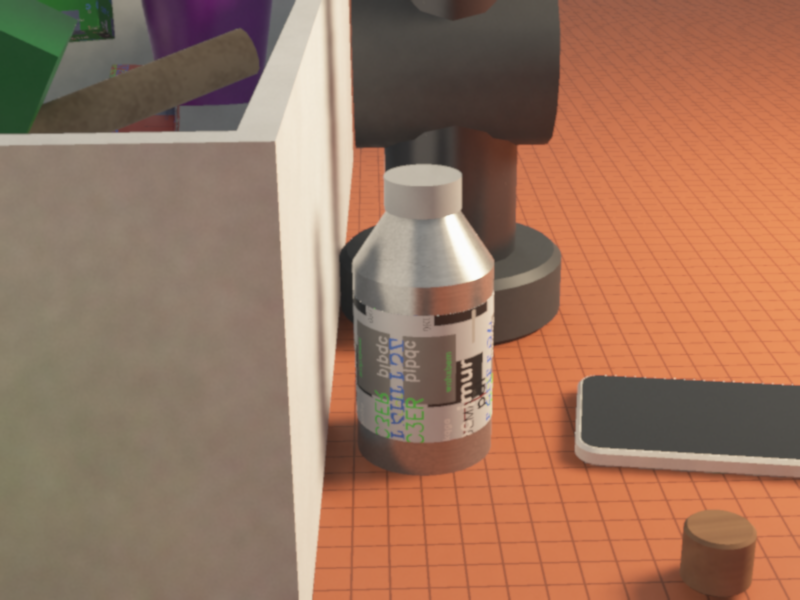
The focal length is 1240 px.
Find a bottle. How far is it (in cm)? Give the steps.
Location: (423, 329)
Endpoints: (423, 165), (423, 475)
Size in the image = 475 - 165 = 310 px
Real size ~ 12.3 cm
Distance = focal length * real size / size in the image = 1240 * 12.3 / 310 = 49.2 cm
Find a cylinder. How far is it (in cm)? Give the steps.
Location: (718, 553)
Endpoints: (681, 550), (754, 556)
Size in the image = sqrt((754 - 681)**2 + (556 - 550)**2) = 73 px
Real size ~ 2.4 cm
Distance = focal length * real size / size in the image = 1240 * 2.4 / 73 = 40.8 cm
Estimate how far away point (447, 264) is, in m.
0.469
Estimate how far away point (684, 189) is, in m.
0.854
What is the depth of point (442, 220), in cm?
47.2
